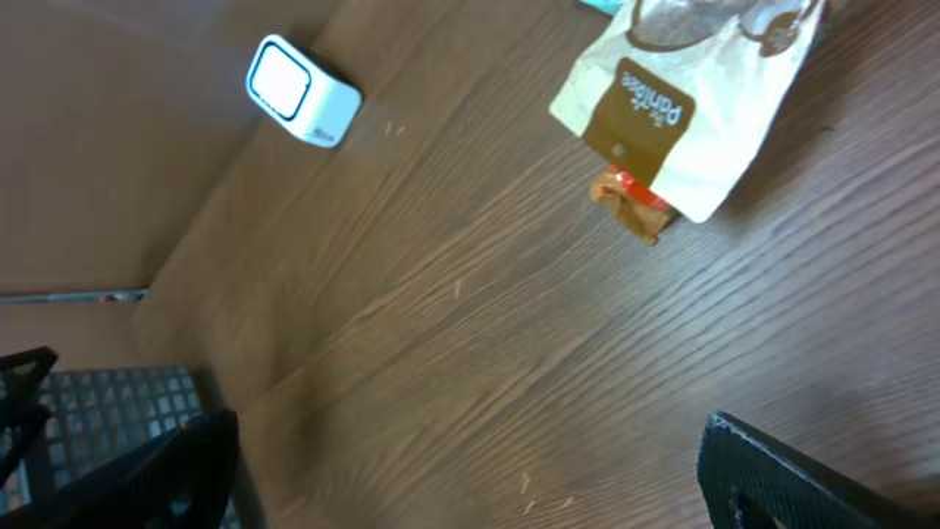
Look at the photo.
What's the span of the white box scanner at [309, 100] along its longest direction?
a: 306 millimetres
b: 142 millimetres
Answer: b
